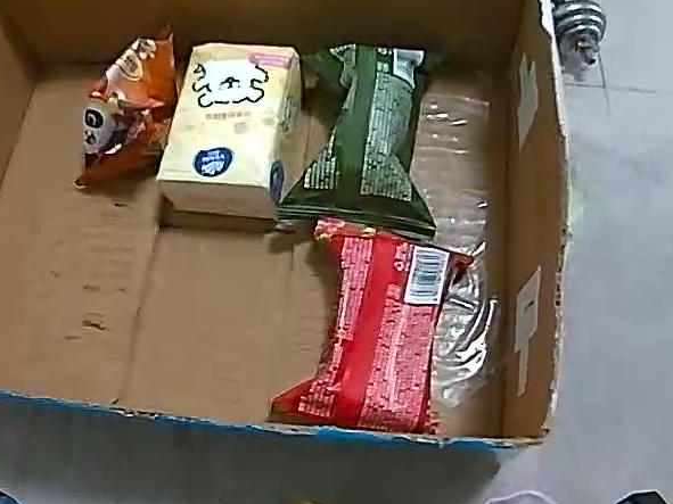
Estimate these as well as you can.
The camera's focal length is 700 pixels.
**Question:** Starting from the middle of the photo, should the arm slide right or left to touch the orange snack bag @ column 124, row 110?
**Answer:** left

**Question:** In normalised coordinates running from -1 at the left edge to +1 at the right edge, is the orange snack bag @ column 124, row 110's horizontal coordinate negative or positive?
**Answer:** negative

